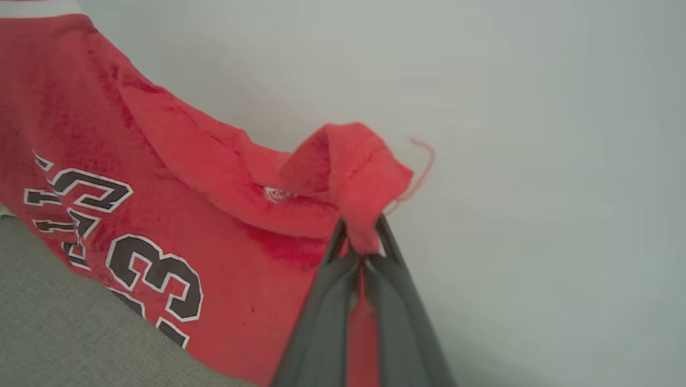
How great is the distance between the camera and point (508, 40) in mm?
203

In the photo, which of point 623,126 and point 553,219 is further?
point 553,219

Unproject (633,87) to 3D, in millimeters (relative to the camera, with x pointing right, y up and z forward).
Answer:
(191, 70, 185)

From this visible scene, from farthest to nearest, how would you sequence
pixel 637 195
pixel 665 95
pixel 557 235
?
pixel 557 235 → pixel 637 195 → pixel 665 95

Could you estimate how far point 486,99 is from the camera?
229mm

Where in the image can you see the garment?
(166, 184)

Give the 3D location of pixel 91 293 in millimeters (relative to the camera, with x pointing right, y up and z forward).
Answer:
(-202, -80, 245)

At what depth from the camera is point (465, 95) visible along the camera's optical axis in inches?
9.19

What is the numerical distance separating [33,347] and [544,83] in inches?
15.79

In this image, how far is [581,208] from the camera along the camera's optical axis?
0.782ft

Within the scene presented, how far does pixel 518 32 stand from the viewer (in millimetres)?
198

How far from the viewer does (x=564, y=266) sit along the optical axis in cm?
27.1

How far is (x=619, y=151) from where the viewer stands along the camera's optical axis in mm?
207

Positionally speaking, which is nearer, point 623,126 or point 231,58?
point 623,126

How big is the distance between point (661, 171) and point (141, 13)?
0.499 metres

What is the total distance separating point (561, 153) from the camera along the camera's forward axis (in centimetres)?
22.4

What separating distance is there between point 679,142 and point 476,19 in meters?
0.163

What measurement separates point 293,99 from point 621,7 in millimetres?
256
